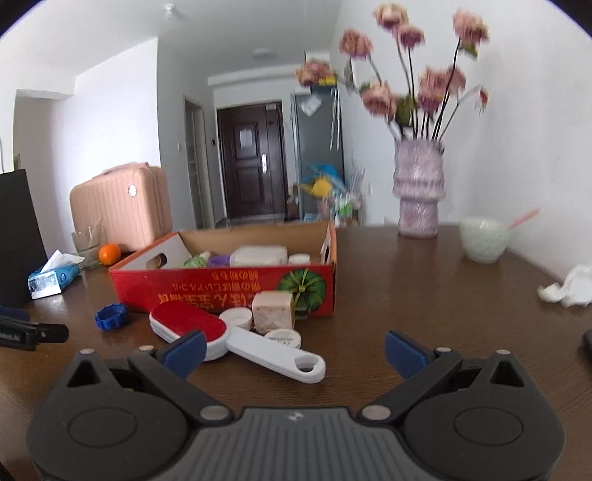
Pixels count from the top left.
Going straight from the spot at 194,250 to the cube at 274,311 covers 343 mm.
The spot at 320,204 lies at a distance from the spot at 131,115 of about 2384 mm.
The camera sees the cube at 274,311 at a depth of 296 mm.
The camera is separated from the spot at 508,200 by 496 mm.
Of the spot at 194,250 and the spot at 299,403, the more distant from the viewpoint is the spot at 194,250.
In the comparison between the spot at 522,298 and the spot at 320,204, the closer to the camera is the spot at 522,298.
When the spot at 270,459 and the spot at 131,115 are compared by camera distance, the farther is the spot at 131,115.
